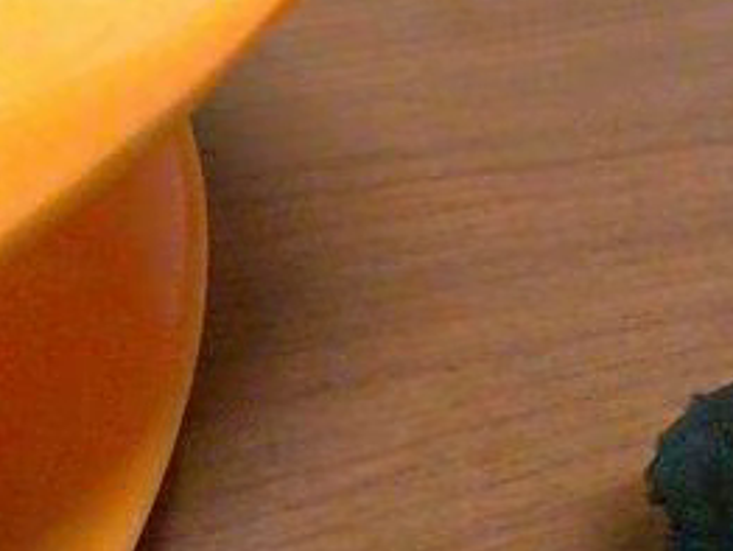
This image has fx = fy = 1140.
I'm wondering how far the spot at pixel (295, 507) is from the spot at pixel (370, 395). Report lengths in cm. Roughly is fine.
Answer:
2
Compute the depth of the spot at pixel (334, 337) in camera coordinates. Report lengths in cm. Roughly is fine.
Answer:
14
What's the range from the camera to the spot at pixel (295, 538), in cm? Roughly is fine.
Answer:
12
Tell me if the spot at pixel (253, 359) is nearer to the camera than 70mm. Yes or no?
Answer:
No.
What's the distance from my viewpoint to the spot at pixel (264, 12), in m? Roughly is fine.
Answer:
0.08
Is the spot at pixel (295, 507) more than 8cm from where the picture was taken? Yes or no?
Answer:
Yes.
